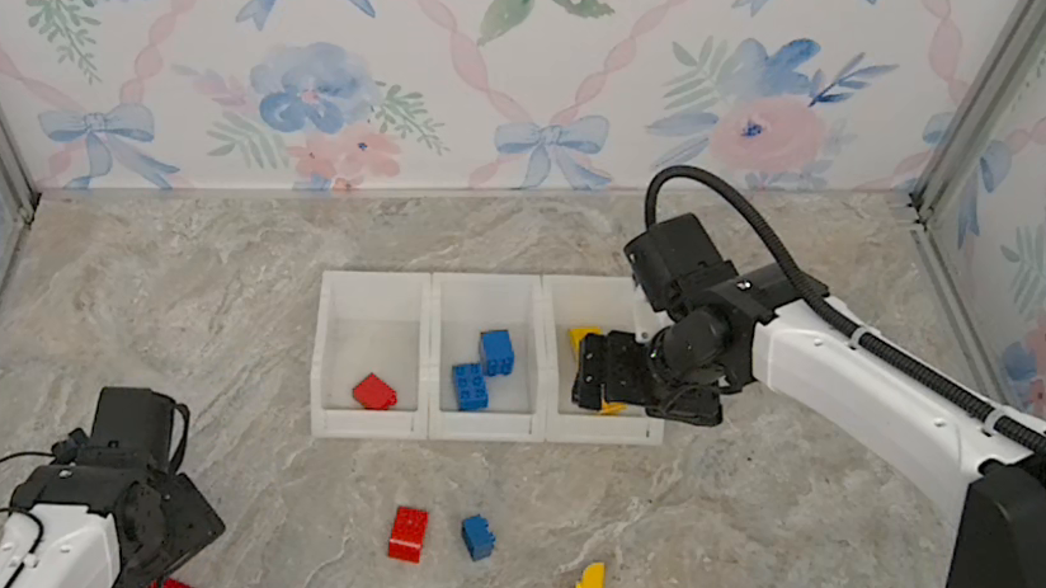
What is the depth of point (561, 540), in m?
0.940
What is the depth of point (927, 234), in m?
1.243
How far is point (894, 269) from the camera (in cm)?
116.4
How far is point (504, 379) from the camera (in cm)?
105.3
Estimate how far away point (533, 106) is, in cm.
116.6
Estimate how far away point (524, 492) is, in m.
0.972
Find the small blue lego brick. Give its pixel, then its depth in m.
(477, 535), 0.928 m
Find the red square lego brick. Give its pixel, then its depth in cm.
(409, 523), 93.1 cm
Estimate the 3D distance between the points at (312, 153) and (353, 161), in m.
0.053
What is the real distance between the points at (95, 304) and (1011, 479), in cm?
93.9
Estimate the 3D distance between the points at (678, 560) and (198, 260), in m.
0.651
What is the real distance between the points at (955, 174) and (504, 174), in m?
0.566
